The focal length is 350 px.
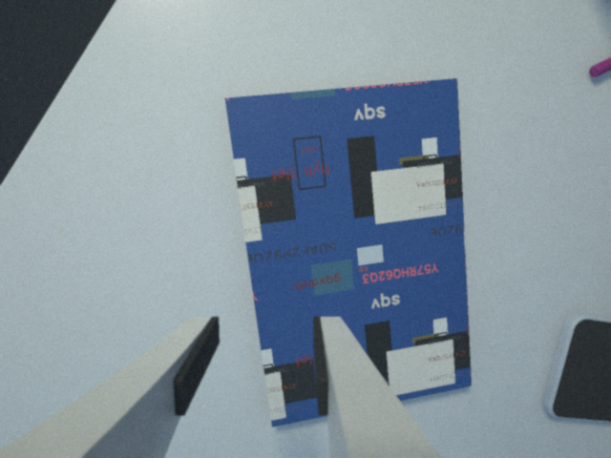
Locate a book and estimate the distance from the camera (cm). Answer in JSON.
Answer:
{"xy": [355, 233], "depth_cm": 20.3}

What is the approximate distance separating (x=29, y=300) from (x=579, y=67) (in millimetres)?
353

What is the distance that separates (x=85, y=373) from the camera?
0.201 metres

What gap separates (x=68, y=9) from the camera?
81.9cm

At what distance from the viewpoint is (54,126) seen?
0.182 metres

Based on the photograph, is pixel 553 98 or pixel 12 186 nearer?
pixel 12 186

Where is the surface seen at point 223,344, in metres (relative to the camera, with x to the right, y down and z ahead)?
(-0.049, 0.070, 0.210)

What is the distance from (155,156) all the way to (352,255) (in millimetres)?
123

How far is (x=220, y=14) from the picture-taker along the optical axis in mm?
186

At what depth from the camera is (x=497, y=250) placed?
0.228m

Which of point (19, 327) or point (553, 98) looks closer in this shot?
point (19, 327)

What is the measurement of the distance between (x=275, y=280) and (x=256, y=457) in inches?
4.72

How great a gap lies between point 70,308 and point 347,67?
20.7cm

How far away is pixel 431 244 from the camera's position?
21.1 cm

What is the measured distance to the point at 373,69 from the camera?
20.1cm

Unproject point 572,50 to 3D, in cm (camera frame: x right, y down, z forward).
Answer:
(16.5, -11.1, 21.7)

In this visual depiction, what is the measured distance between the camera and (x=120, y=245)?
194 millimetres

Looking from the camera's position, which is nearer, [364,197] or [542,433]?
[364,197]
